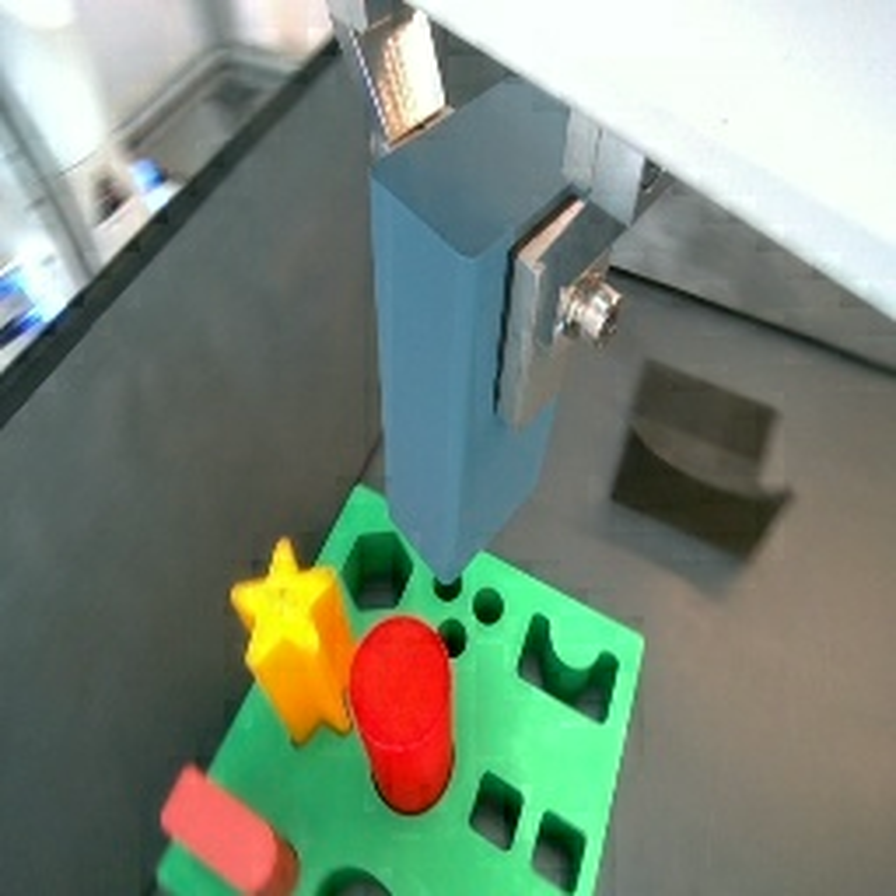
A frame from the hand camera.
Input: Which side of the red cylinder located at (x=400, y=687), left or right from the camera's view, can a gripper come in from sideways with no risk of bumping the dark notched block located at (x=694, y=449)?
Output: Left.
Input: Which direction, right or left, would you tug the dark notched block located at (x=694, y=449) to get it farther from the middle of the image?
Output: Right.
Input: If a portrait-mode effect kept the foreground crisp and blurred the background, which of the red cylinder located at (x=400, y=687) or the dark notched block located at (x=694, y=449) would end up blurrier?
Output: The dark notched block.
